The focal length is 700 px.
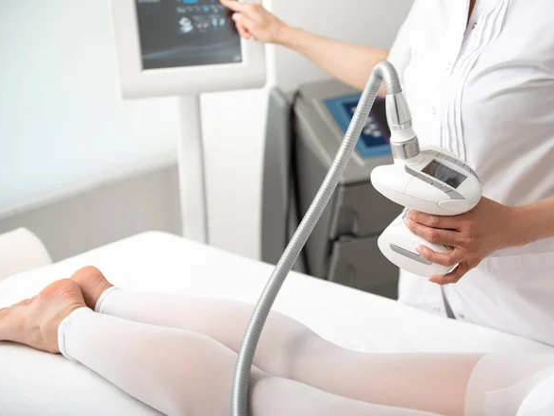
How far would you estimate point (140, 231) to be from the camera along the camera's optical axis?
251 centimetres

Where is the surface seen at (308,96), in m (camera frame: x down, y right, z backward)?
(-0.32, 0.09, -1.99)

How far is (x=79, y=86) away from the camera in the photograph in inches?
84.1

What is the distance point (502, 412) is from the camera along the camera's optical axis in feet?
2.97

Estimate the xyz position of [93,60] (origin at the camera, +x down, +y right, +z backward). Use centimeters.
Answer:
(-45, -56, -214)

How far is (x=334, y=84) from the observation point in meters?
2.05

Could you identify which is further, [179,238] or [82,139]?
[82,139]

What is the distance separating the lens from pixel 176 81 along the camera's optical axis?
155 centimetres

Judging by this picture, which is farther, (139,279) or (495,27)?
(139,279)

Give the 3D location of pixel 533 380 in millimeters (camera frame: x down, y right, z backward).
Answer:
(224, 334, -909)

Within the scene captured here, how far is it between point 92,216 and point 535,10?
1.66m

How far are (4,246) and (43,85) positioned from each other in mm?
655

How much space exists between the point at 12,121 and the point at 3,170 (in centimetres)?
15

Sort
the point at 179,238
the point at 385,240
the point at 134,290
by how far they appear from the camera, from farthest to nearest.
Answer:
the point at 179,238
the point at 134,290
the point at 385,240

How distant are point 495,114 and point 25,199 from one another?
151cm

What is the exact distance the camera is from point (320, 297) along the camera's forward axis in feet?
4.69

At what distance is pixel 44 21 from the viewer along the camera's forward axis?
199 centimetres

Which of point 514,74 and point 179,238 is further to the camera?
point 179,238

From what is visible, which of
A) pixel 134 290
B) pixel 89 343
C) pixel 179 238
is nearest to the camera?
pixel 89 343

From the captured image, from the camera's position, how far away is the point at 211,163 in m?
2.40

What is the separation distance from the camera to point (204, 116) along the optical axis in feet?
7.69

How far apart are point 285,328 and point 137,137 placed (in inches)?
53.4

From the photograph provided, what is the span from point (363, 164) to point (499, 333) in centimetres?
68
